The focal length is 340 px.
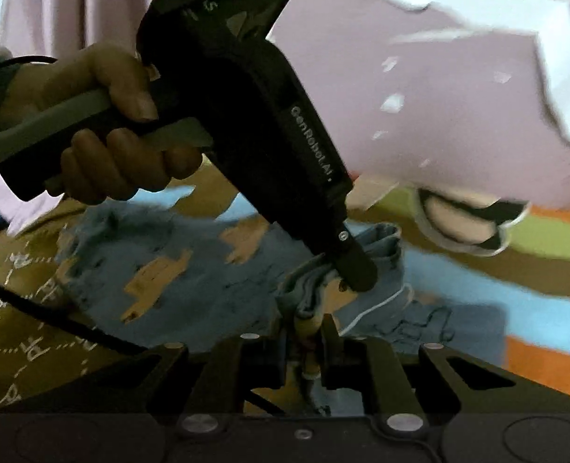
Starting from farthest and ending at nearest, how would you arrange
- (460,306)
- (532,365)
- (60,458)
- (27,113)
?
(460,306) → (532,365) → (27,113) → (60,458)

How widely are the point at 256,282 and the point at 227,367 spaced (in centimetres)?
22.8

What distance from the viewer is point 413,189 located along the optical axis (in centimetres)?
41.5

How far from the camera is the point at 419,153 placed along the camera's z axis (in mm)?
470

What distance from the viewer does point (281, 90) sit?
0.134 metres

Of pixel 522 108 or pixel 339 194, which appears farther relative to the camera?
pixel 522 108

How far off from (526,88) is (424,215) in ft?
0.740

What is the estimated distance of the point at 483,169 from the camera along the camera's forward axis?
426 millimetres

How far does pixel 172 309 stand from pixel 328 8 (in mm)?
445

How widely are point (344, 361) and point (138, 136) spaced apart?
13.4 cm

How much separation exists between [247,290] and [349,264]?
13.7 cm

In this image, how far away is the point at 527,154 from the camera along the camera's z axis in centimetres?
37.9

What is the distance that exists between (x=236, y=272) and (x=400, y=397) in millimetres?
267

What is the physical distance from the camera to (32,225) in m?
0.431

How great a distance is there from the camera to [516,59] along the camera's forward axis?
33.1 centimetres

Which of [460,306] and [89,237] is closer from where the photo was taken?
[460,306]

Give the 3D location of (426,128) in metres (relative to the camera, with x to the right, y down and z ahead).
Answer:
(0.195, -0.145, 0.447)

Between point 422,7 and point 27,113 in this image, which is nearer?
point 27,113

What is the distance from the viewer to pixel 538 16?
0.931 ft

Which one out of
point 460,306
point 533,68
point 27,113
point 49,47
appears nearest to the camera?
point 27,113

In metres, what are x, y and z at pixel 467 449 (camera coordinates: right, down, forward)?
(0.029, 0.036, 0.043)

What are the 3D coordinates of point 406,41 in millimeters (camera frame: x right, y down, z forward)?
(160, -256, 401)

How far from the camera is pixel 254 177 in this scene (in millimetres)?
174
